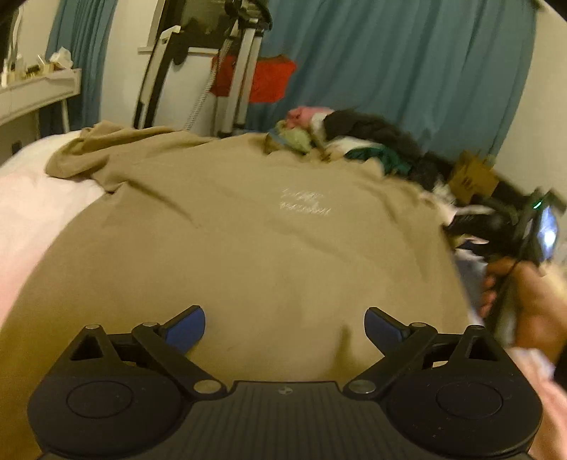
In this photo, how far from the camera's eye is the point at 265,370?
0.138 meters

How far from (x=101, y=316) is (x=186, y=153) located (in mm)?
249

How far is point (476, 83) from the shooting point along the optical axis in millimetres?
1077

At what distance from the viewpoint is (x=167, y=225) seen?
204mm

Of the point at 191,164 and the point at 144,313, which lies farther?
the point at 191,164

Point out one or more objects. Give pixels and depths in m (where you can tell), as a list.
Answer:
- white stand (237,84): 0.728 m
- tan shirt (248,226)

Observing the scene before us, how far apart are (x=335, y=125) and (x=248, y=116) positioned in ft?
1.625

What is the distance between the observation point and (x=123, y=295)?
0.146 metres

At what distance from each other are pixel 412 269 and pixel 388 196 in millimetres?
142

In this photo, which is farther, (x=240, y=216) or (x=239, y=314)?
(x=240, y=216)

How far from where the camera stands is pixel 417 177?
100.4 centimetres

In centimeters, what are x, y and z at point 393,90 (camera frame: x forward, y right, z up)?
(116.7, 58.3, 85.5)

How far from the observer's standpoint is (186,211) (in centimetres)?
21.8

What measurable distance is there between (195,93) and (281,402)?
4.974 feet

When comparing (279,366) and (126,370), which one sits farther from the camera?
(279,366)

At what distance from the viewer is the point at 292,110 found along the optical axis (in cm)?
108.6

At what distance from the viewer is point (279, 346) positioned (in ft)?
0.500

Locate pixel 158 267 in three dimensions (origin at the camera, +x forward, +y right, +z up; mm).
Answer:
(170, -90, -14)
